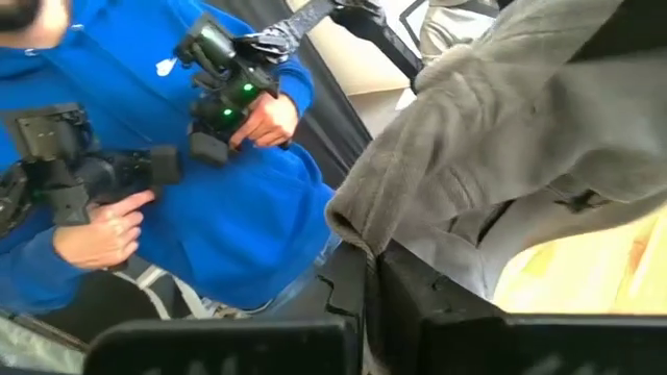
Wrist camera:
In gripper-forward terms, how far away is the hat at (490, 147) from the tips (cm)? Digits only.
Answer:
2.4
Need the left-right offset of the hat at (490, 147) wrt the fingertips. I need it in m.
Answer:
right: 0.045
